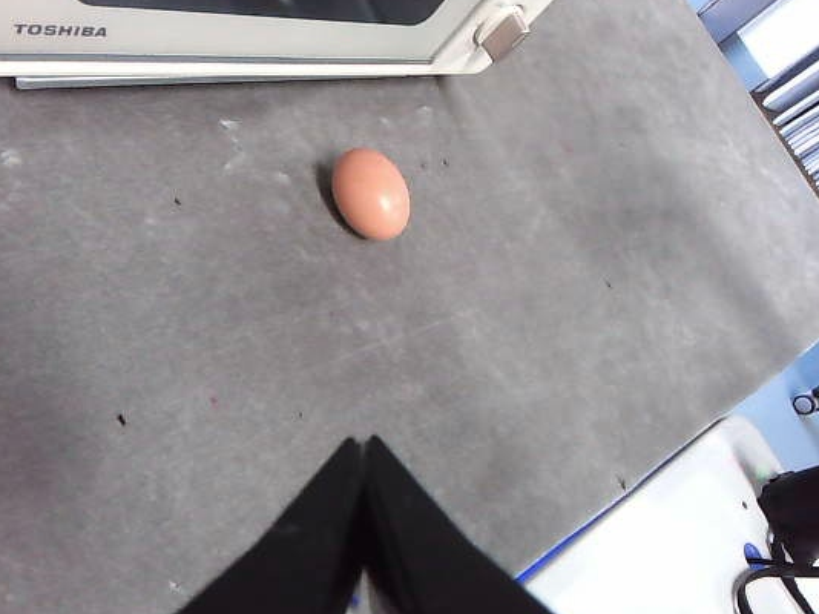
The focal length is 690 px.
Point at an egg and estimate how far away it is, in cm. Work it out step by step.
Location: (371, 194)
Edges: (349, 150), (393, 237)
Size in pixels = sqrt((393 - 349)^2 + (237 - 150)^2) = 97 px
Actual size ≈ 5.9 cm
Distance = focal length * actual size / size in pixels = 690 * 5.9 / 97 = 42.0 cm
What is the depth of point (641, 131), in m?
0.70
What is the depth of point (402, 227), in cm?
43.4
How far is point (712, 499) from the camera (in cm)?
49.7
